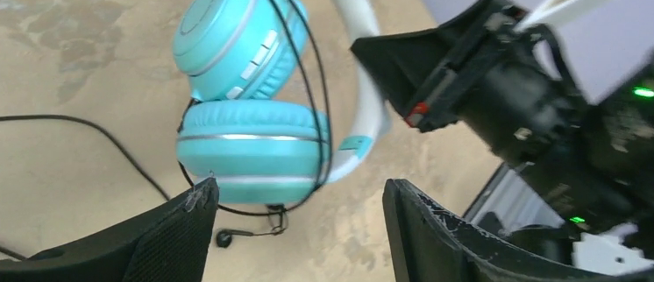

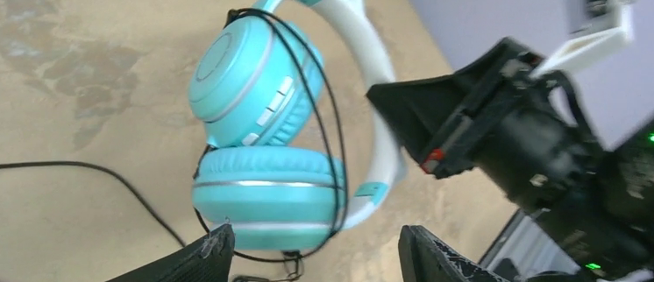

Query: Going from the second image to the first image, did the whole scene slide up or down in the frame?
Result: up
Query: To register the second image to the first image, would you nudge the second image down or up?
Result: up
